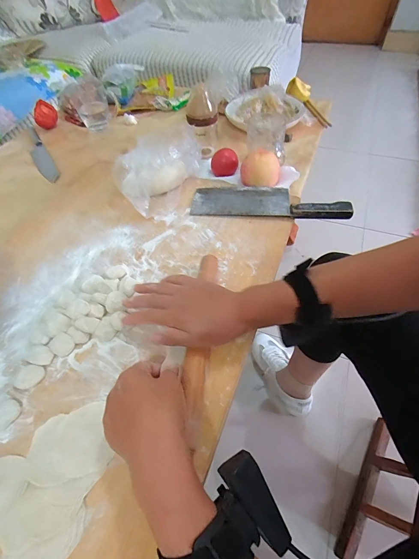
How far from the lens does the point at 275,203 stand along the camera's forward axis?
0.52 metres

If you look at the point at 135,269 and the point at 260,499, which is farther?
the point at 135,269

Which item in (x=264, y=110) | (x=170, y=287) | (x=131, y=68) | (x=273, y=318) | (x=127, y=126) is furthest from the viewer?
(x=131, y=68)

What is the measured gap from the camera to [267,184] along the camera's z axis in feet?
1.85

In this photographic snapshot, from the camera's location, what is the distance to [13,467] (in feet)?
0.97

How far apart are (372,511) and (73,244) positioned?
775 millimetres

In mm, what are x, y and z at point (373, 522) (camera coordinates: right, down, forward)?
(345, 509, 618)

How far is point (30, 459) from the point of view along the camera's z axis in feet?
0.98

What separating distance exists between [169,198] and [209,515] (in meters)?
0.47

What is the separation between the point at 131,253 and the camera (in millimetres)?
481

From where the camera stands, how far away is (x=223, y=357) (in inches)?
14.31

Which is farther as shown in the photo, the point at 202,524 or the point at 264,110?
the point at 264,110

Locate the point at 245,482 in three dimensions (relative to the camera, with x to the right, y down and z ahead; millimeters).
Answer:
(30, 166, 242)

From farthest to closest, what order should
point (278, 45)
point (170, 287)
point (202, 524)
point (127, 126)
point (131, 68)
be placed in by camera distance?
point (278, 45), point (131, 68), point (127, 126), point (170, 287), point (202, 524)

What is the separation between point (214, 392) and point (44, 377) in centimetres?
20.8

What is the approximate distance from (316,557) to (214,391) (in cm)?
53.7

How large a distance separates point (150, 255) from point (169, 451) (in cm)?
30.9

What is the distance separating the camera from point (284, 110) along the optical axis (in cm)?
73.8

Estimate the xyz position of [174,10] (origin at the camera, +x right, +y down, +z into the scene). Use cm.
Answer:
(-17.9, -137.4, 151.0)

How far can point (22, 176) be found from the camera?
66.7 centimetres

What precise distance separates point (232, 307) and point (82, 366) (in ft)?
0.66

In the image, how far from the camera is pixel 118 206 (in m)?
0.55

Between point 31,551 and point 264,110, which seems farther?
point 264,110
